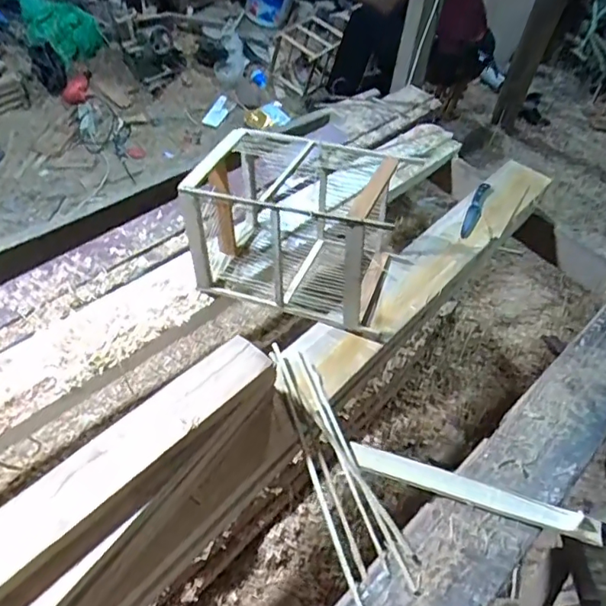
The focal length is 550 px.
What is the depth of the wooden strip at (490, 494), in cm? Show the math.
Opposite edges: (354, 454), (600, 532)
Actual span ≈ 36.8 cm
Apparent span = √((600 - 354)² + (532 - 454)²) = 258 px
Distance from the camera = focal length · actual span / apparent span = 550 · 36.8 / 258 = 78.4 cm
